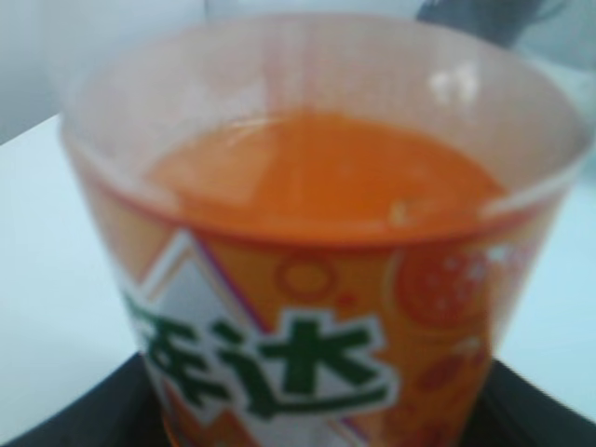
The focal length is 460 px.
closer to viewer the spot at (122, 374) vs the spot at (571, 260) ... spot at (122, 374)
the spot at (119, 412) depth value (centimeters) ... 7.5
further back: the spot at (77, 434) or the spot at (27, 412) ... spot at (27, 412)
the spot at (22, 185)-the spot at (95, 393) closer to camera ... spot at (95, 393)
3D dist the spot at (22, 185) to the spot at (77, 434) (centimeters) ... 26.2
